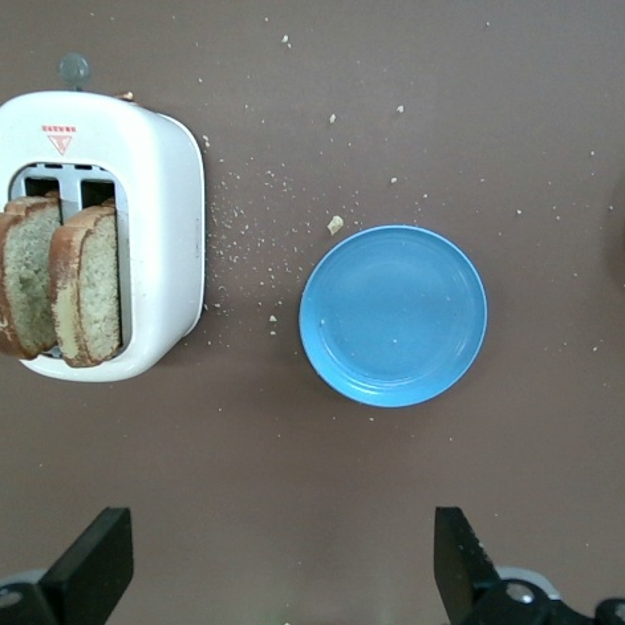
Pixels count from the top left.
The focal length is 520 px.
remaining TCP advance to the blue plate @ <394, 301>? 15.6 inches.
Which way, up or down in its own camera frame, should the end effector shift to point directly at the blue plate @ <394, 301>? Up.
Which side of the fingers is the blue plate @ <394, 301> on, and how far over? 3.6 inches right.
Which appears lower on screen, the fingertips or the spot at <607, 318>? The fingertips.
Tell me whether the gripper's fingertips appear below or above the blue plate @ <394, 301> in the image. Below.
